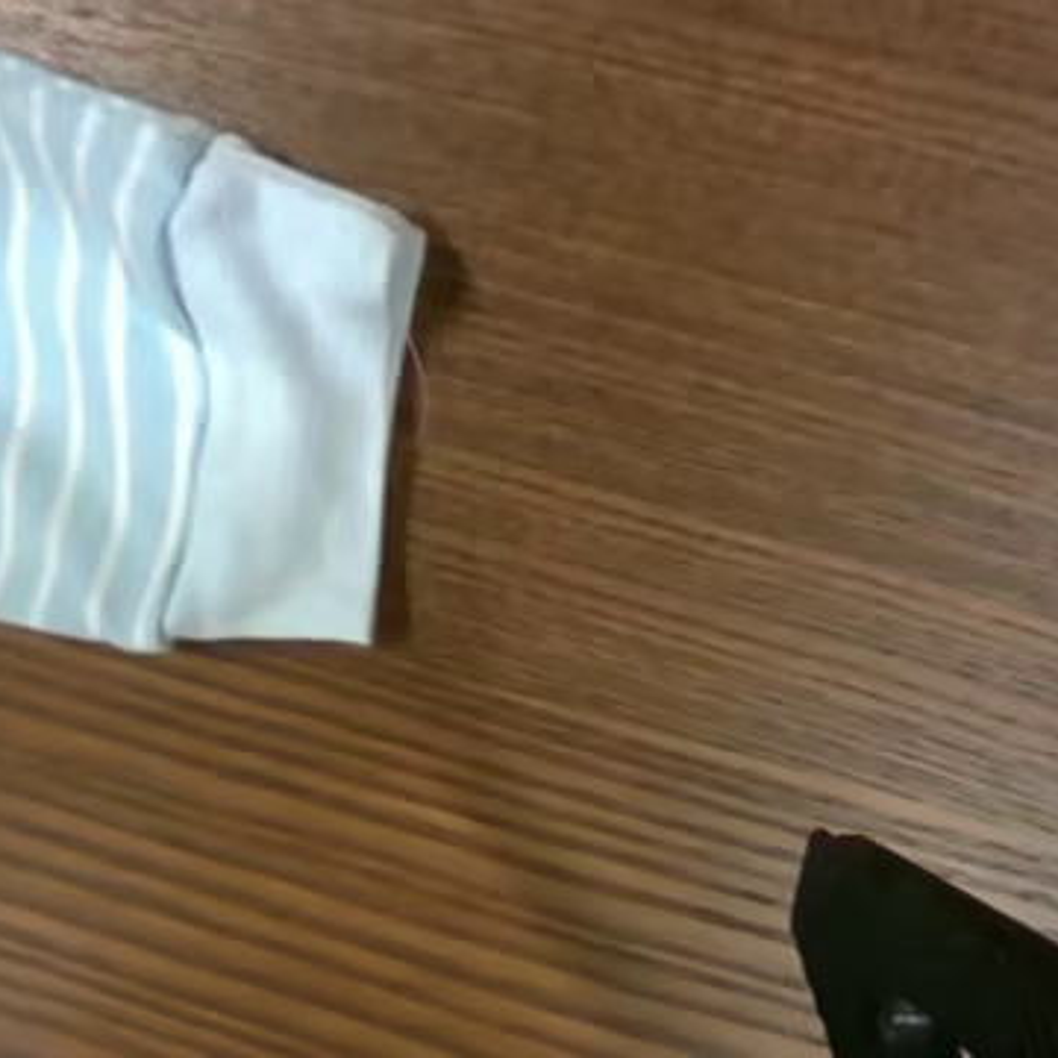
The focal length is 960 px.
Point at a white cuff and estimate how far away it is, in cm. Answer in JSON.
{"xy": [298, 260], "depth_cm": 13.9}
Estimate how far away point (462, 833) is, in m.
0.164
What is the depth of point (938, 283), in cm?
12.8
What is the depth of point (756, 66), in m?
0.125
